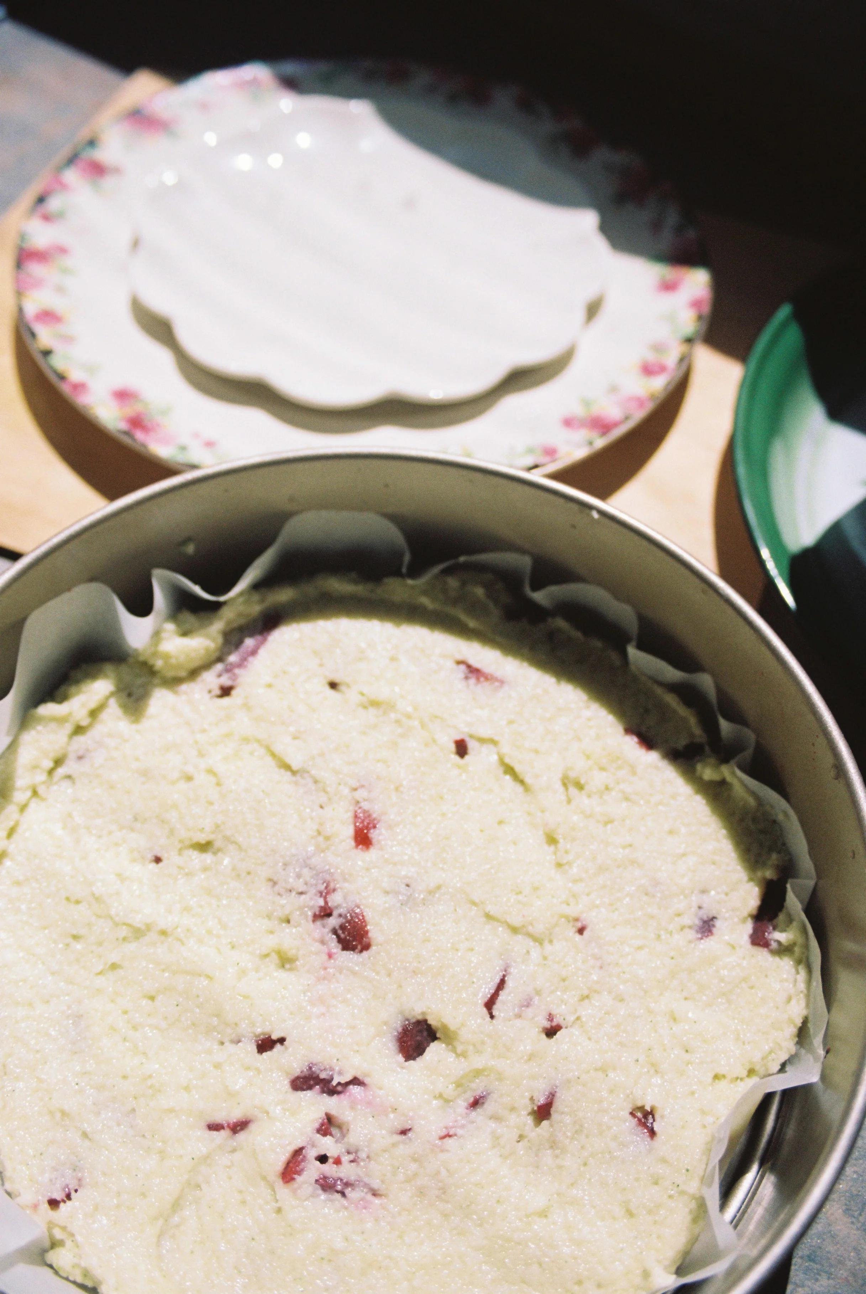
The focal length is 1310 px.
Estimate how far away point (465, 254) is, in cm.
44.8
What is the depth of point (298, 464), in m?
0.35
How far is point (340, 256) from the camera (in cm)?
44.4
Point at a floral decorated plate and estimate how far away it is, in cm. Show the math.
Location: (256, 414)
Edges: (18, 274), (707, 280)
Apparent size = √((707 − 18)² + (280 − 274)²) = 689 px
True size ≈ 23.1 cm
Depth = focal length × true size / apparent size = 1310 × 23.1 / 689 = 43.9 cm
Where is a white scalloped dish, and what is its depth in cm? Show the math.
Location: (356, 262)
Edges: (138, 227), (597, 296)
Apparent size = √((597 − 138)² + (296 − 227)²) = 464 px
True size ≈ 15.7 cm
Depth = focal length × true size / apparent size = 1310 × 15.7 / 464 = 44.3 cm
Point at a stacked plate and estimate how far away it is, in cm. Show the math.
Location: (355, 270)
Edges: (18, 255), (707, 286)
Apparent size = √((707 − 18)² + (286 − 255)²) = 690 px
True size ≈ 23.3 cm
Depth = focal length × true size / apparent size = 1310 × 23.3 / 690 = 44.2 cm
